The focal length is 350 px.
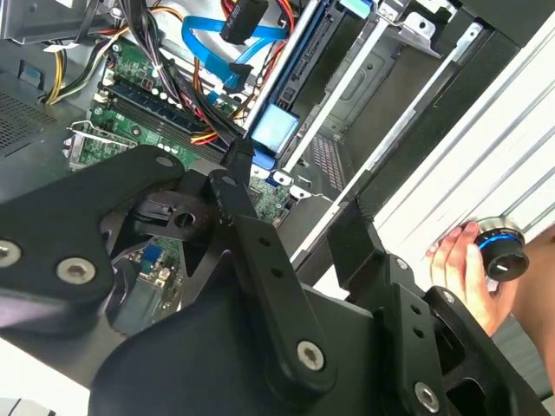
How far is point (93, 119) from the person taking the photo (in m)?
0.368

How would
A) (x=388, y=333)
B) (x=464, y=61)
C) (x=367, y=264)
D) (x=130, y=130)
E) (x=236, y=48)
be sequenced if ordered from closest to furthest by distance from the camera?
1. (x=388, y=333)
2. (x=367, y=264)
3. (x=464, y=61)
4. (x=236, y=48)
5. (x=130, y=130)

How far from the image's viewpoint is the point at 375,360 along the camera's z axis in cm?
7.7

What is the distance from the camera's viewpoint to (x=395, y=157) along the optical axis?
0.680 feet

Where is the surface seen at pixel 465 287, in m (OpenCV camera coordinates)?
(0.230, 0.098, 0.414)

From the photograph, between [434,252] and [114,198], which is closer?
[114,198]

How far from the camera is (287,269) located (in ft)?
0.264

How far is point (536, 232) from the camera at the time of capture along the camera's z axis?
43.0 cm

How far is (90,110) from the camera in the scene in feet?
1.225

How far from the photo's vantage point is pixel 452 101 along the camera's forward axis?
7.41 inches

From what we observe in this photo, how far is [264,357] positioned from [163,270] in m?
0.415

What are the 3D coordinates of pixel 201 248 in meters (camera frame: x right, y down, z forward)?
(-0.023, 0.013, 0.107)

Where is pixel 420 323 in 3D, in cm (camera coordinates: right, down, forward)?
(3.6, 2.9, 8.4)

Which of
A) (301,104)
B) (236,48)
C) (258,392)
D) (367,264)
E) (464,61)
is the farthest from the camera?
(236,48)

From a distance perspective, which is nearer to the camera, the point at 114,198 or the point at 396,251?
the point at 114,198

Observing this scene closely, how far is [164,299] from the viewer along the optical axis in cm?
42.8

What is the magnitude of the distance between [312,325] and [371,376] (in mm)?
18

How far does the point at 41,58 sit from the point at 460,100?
1.281ft

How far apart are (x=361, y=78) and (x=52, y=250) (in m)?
0.337

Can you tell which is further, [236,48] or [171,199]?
[236,48]

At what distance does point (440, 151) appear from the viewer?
38.4cm

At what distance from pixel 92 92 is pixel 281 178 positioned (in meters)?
0.257

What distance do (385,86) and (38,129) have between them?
32.5 cm
